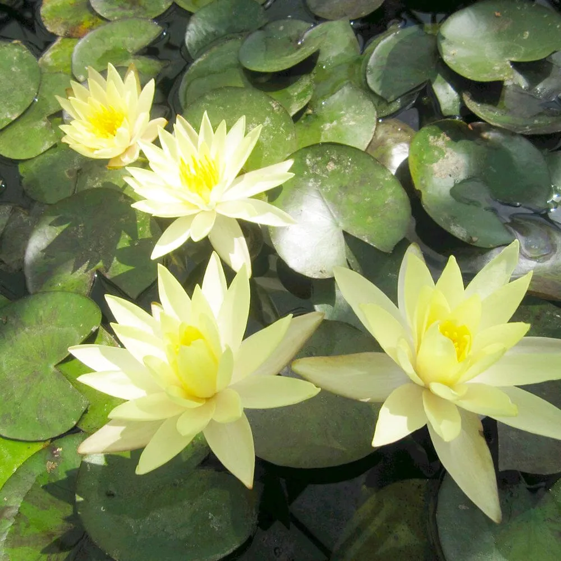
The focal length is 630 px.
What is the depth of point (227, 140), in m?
0.371
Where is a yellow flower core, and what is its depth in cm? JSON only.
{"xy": [199, 175], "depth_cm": 35.5}
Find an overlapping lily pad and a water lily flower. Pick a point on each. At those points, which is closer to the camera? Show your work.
Overlapping lily pad: at (337, 208), depth: about 37.6 cm
Water lily flower: at (192, 372), depth: about 27.8 cm
Comparison: 27.8 < 37.6
Closer: water lily flower
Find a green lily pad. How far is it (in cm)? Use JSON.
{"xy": [318, 414], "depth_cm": 32.3}
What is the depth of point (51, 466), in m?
0.337
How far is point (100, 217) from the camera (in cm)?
40.7
